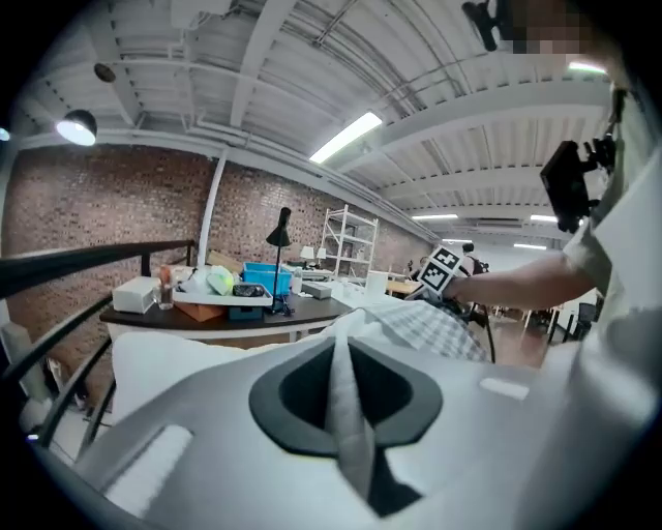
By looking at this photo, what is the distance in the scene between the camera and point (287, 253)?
2884 millimetres

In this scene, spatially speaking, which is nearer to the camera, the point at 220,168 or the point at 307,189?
the point at 220,168

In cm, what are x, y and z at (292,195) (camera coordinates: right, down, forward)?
(-82.7, -125.9, 281.4)

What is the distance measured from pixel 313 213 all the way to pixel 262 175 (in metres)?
1.23

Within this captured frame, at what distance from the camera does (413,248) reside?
18.689 feet

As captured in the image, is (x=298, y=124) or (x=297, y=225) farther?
(x=297, y=225)

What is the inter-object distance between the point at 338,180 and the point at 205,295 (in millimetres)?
3090

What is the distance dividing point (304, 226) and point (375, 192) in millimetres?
2247

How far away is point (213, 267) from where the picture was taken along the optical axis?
55.0 centimetres

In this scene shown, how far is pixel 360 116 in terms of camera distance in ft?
3.82

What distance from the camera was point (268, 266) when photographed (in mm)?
1258

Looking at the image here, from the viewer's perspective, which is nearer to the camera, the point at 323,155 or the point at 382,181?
the point at 323,155

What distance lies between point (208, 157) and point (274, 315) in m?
2.90

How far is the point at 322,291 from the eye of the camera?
3.392 feet

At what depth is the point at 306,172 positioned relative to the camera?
289.6 centimetres

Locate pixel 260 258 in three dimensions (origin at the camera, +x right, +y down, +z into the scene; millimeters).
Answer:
(-1324, -43, 2596)

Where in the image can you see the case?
(434, 322)

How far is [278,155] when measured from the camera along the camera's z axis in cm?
225.3
